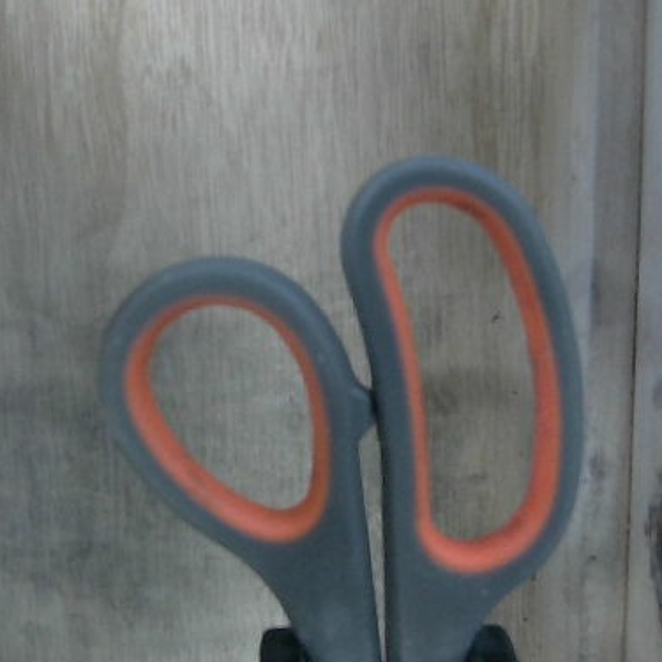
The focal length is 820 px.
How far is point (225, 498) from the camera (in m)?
0.14
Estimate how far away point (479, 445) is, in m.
0.21
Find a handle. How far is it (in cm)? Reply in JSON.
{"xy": [447, 581], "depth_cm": 14.0}
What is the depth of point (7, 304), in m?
0.20
